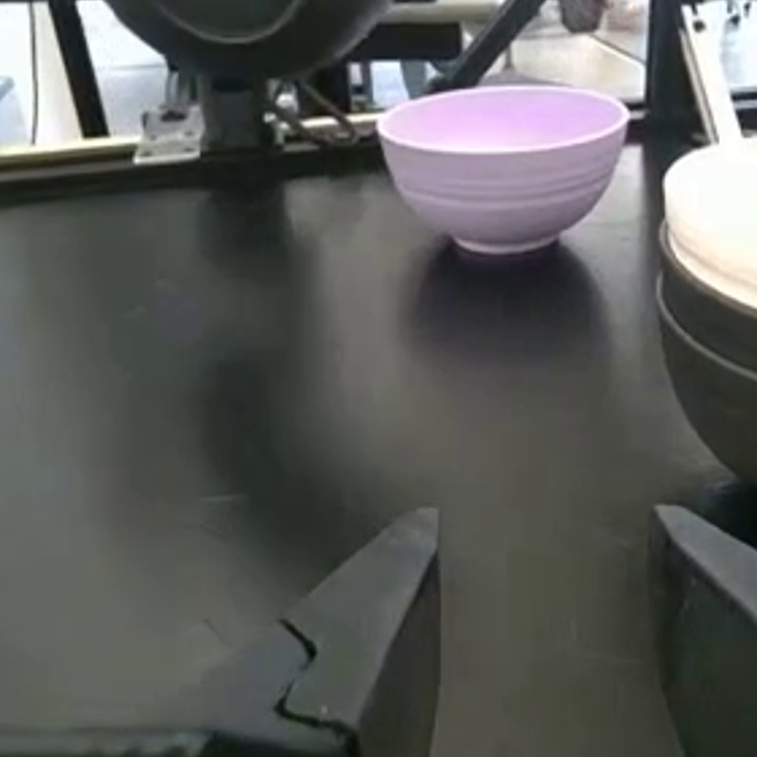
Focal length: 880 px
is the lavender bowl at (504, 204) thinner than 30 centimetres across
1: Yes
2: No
1
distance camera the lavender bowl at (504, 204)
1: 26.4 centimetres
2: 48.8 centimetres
2
